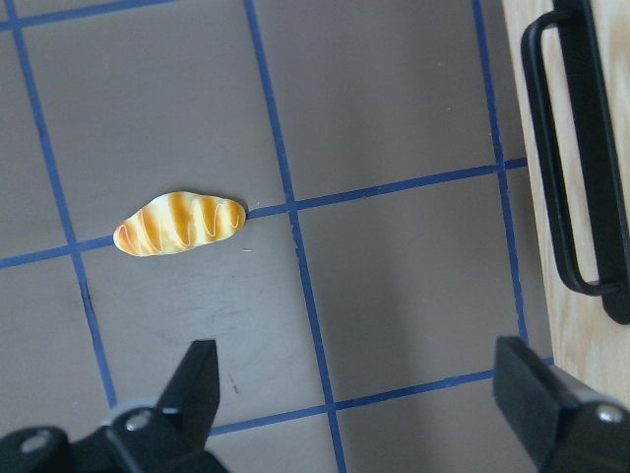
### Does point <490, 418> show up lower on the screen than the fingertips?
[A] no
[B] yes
B

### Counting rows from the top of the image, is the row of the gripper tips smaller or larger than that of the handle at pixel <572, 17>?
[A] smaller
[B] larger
B

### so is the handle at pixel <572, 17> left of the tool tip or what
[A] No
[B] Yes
A

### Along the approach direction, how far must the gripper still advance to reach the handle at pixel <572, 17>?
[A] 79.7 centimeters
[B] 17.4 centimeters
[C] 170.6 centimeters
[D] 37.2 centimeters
B

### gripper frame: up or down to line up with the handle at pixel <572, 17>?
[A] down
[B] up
B

